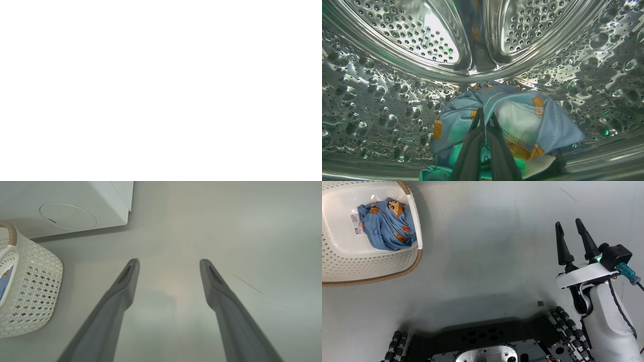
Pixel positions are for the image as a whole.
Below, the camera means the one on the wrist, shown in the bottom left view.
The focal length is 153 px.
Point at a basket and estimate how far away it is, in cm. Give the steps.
Location: (25, 284)
Endpoints: (13, 225), (13, 336)
Apparent size = 336 - 225 = 111 px
True size ≈ 21.7 cm
Distance = focal length · true size / apparent size = 153 · 21.7 / 111 = 29.9 cm
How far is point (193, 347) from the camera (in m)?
0.28
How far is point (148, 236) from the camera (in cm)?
39.9
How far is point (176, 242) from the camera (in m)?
0.37
